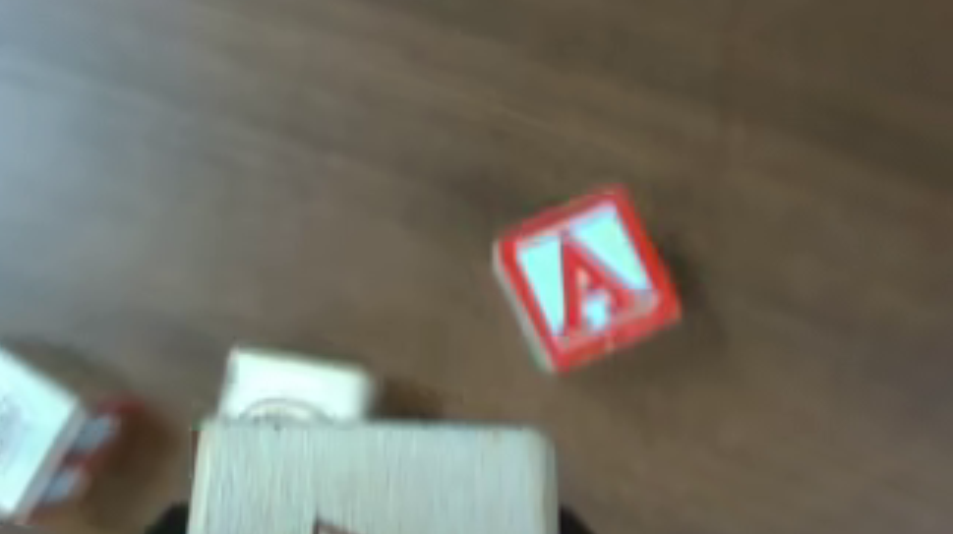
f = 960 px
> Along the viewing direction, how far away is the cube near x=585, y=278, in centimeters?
19.8 cm, roughly.
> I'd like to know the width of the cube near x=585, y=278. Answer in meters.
0.032 m, roughly.
